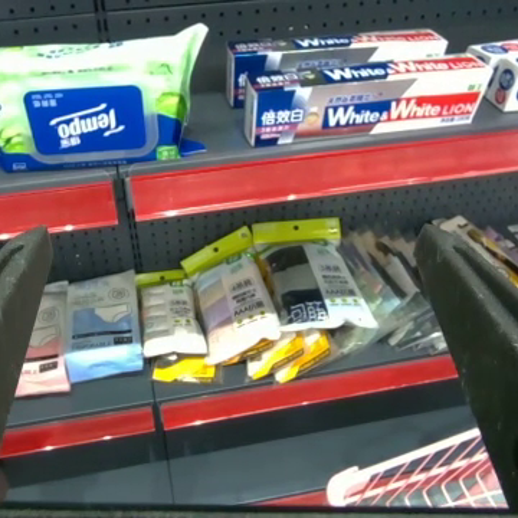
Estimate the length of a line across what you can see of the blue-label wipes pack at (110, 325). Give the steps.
True size ≈ 11.1 cm
Edge pixels: (69, 329), (138, 323)
Size in the image = √((138 − 69)² + (329 − 323)²) = 69 px
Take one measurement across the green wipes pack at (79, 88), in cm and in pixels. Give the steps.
True size ≈ 10.0 cm
Edge pixels: (78, 45), (83, 165)
Size in the image = √((83 − 78)² + (165 − 45)²) = 120 px
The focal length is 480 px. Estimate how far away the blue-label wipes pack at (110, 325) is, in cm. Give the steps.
Distance from the camera = focal length × true size ÷ size in the image = 480 × 11.1 ÷ 69 = 77.2 cm
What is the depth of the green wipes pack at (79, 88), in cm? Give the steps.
Distance from the camera = focal length × true size ÷ size in the image = 480 × 10.0 ÷ 120 = 40.0 cm
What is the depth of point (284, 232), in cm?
84.1
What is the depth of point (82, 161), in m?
0.43
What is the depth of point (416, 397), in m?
1.05
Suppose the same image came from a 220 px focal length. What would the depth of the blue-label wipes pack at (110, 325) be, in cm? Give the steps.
Distance from the camera = focal length × true size ÷ size in the image = 220 × 11.1 ÷ 69 = 35.4 cm
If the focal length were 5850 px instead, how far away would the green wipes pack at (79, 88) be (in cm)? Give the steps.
Distance from the camera = focal length × true size ÷ size in the image = 5850 × 10.0 ÷ 120 = 487.5 cm
